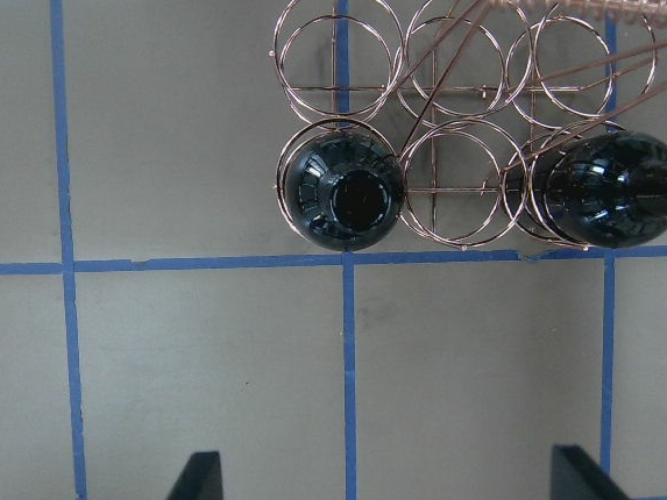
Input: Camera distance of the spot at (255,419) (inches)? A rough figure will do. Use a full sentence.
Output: The z-distance from the camera to the spot at (255,419) is 19 in.
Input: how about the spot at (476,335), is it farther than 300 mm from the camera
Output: yes
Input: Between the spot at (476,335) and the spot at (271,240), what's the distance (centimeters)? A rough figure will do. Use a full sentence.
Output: The spot at (476,335) and the spot at (271,240) sit about 20 cm from each other.
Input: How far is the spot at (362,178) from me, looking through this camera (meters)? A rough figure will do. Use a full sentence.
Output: In camera coordinates, the spot at (362,178) has a depth of 0.22 m.
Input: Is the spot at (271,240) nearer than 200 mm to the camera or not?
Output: no
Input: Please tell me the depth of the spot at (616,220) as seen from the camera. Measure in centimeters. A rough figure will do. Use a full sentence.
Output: The spot at (616,220) lies at roughly 31 cm from the camera.
